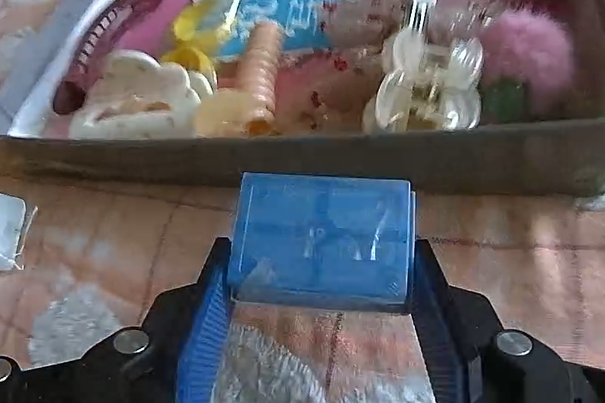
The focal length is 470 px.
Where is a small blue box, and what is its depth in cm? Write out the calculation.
Position in the image: (315, 242)
Opposite edges: (233, 239), (413, 248)
Span in the image = sqrt((413 - 233)^2 + (248 - 239)^2) = 180 px
True span: about 4.2 cm
Distance = focal length * true span / span in the image = 470 * 4.2 / 180 = 11.0 cm
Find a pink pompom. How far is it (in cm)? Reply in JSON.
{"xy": [527, 48], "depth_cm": 13.9}
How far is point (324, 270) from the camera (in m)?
0.102
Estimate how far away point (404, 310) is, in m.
0.102
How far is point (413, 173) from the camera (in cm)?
14.5
